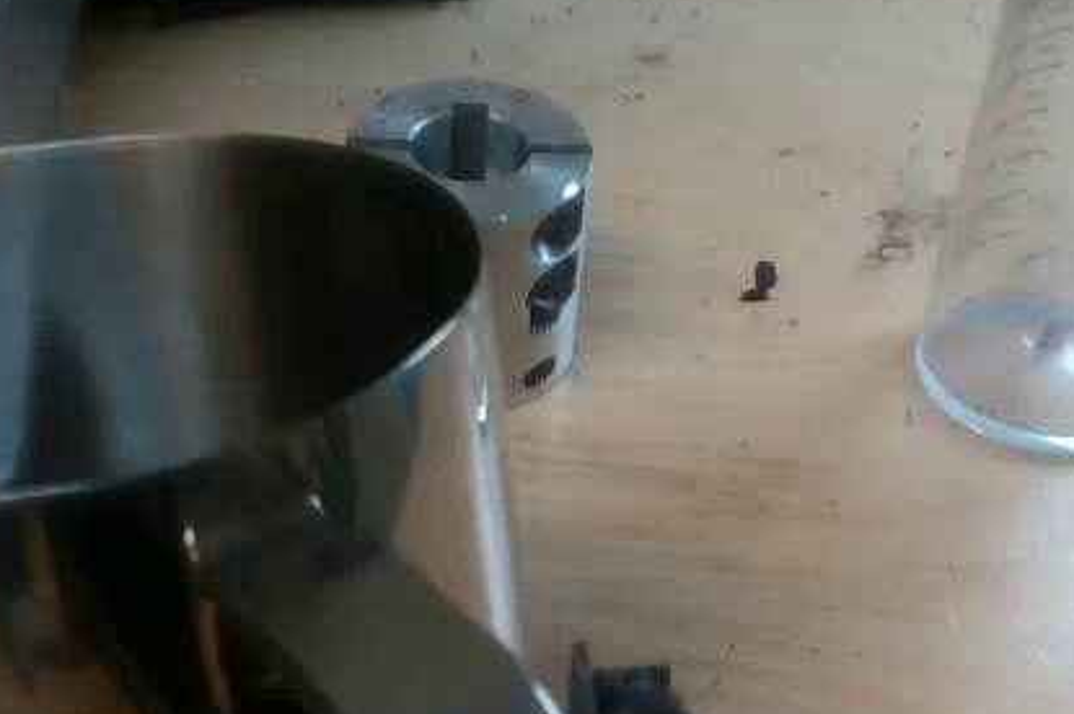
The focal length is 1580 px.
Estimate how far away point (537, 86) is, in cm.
35.0
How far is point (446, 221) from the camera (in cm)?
15.6
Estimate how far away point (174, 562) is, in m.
0.112
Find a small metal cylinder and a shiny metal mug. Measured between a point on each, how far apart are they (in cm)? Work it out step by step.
Small metal cylinder: pixel (500, 146), depth ≈ 26.6 cm
Shiny metal mug: pixel (58, 451), depth ≈ 17.5 cm
Gap across the image ≈ 7.3 cm
Depth gap = 26.6 - 17.5 = 9.1 cm
Total distance = sqrt(gap across the image^2 + depth gap^2) = sqrt(7.3^2 + 9.1^2) = 11.7 cm
